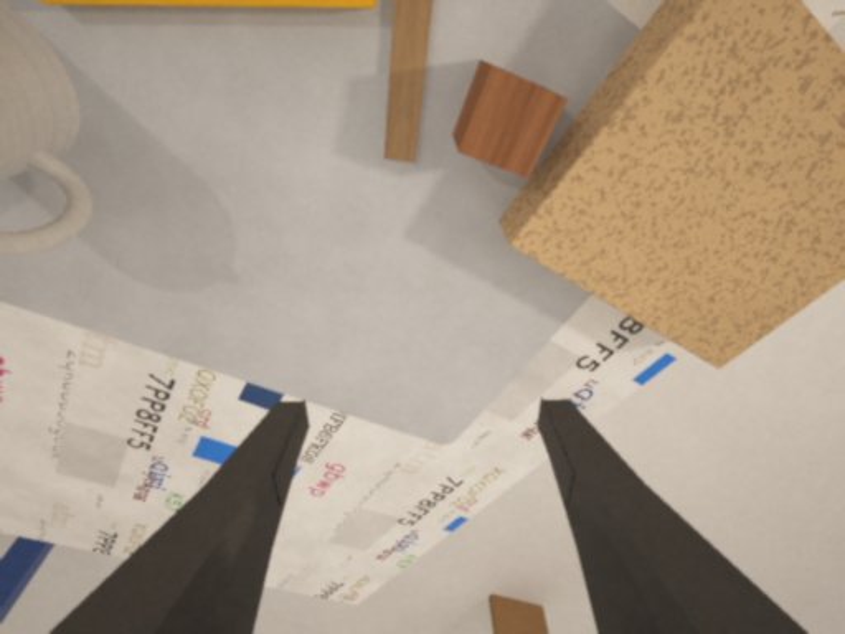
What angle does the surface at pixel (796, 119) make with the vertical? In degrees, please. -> 90
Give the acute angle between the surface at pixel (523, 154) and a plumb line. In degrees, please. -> 90
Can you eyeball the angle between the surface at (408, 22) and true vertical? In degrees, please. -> 90
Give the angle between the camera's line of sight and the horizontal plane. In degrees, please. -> 54
